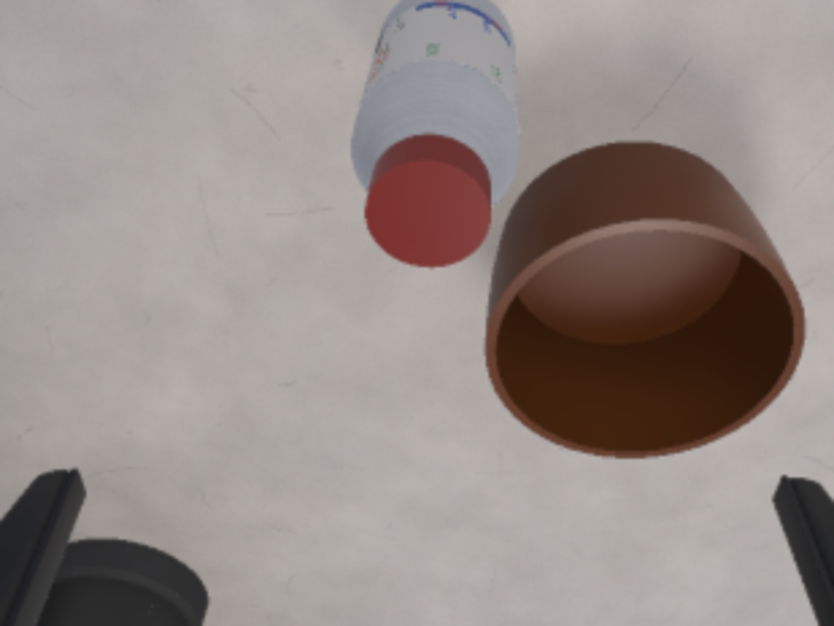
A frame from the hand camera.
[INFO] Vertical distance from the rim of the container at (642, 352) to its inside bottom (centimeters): 5.3
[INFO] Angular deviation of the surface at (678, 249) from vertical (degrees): 90
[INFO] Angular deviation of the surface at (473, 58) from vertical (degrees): 0
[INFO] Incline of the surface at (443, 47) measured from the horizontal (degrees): 90
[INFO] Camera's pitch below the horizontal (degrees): 51
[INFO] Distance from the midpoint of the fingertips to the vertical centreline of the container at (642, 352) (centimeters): 10.0
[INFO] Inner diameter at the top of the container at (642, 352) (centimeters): 9.5
